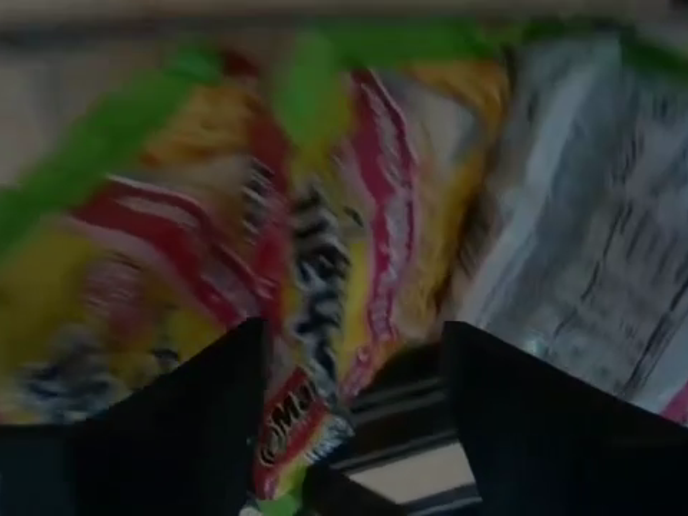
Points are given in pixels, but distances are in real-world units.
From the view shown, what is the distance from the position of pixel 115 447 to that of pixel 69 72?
0.407ft

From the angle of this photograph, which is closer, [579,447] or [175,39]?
[579,447]

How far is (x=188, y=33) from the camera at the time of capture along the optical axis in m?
0.130

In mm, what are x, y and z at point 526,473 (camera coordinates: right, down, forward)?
(28, 33, 73)

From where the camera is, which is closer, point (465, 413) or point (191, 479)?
point (191, 479)

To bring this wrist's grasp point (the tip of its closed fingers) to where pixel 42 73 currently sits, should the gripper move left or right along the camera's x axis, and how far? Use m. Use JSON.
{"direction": "left", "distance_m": 0.089}

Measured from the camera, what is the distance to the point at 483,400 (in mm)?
85

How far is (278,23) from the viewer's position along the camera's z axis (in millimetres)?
135

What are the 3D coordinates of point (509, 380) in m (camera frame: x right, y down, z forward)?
(0.027, 0.020, 0.077)

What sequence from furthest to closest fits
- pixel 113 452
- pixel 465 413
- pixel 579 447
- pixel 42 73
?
pixel 42 73
pixel 465 413
pixel 579 447
pixel 113 452

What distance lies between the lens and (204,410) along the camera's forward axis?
0.063m

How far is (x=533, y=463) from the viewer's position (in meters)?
0.071

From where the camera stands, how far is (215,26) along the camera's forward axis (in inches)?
5.15

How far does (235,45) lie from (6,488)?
13.0 centimetres

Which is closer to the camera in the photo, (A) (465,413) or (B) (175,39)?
(A) (465,413)

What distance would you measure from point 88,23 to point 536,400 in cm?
13.9

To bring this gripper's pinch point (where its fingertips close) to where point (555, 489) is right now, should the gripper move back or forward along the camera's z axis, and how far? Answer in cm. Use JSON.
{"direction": "back", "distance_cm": 4.4}

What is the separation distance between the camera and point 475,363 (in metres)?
0.088

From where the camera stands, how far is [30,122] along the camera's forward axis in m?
0.131

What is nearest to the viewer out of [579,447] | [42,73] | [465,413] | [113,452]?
[113,452]

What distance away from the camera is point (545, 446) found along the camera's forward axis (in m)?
0.068

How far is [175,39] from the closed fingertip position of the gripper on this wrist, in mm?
99

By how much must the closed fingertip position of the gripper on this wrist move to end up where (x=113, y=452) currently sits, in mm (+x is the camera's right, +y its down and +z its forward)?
(-25, -3, -70)

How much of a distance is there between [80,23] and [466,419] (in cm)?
13.7

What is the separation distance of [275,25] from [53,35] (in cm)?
6.1

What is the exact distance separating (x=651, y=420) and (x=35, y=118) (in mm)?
161

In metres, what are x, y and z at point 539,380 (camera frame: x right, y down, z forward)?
(0.031, 0.020, 0.075)
